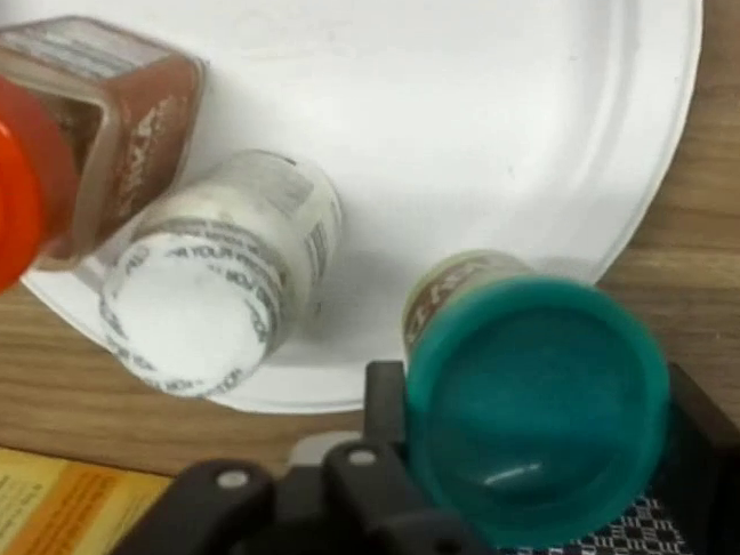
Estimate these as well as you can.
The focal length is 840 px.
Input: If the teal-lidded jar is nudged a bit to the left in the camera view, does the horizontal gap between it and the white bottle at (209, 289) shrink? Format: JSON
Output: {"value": "yes"}
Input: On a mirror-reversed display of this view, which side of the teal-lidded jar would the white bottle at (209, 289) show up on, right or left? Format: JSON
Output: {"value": "right"}
